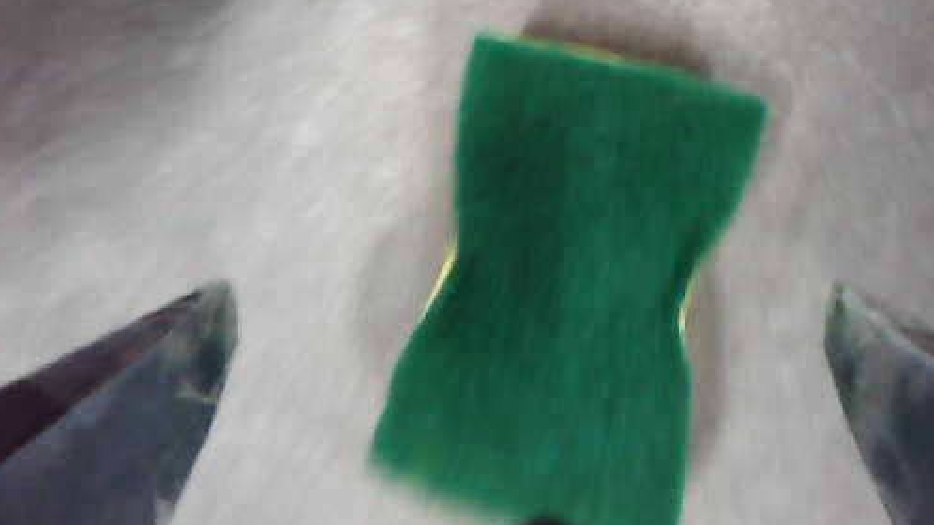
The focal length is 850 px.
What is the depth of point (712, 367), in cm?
21.0
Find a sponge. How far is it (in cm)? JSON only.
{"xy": [576, 293], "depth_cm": 18.1}
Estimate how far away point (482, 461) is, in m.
0.18
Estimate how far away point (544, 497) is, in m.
0.18
